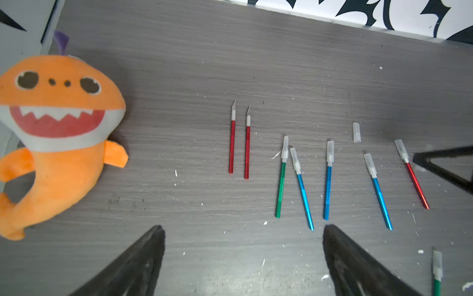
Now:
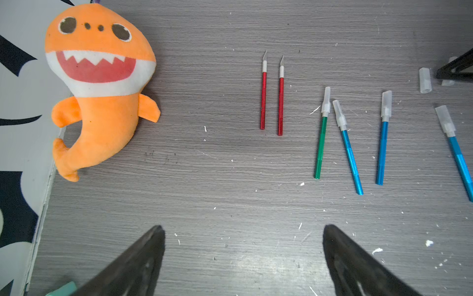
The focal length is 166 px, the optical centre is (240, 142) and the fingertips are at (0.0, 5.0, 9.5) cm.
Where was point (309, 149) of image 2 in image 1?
[271, 191]
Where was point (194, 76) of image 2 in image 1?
[165, 120]
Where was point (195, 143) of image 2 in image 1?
[165, 188]
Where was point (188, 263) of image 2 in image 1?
out of view
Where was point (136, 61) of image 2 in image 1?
[104, 112]
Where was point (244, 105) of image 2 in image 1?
[214, 150]
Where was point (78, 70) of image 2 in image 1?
[37, 126]
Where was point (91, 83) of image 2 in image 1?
[52, 138]
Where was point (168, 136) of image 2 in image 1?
[136, 181]
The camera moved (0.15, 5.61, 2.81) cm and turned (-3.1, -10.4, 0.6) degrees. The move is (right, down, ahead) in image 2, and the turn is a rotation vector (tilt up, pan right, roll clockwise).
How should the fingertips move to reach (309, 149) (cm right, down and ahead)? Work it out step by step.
In image 1: (271, 191)
Lens distortion: small, but non-square pixels can throw off triangulation
Depth by eye ≈ 26.7 cm
Right of the camera ≈ 11.0 cm
Down from the camera ≈ 1.0 cm
Offset = (right, down, depth) - fingertips = (11.0, 1.0, 26.7) - (0.0, 5.0, 9.5) = (11.0, -4.0, 17.2) cm
Between the fingers? no
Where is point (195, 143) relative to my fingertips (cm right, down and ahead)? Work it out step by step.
In image 1: (165, 188)
Lens distortion: small, but non-square pixels can throw off triangulation
Depth by eye ≈ 27.3 cm
Right of the camera = (x - centre x) × depth / focal length = (195 - 240) × 27.3 / 166 = -7.4 cm
Down from the camera = (y - centre y) × depth / focal length = (143 - 142) × 27.3 / 166 = 0.2 cm
Offset = (right, down, depth) - fingertips = (-7.4, 0.2, 27.3) - (0.0, 5.0, 9.5) = (-7.4, -4.8, 17.8) cm
Between the fingers? no
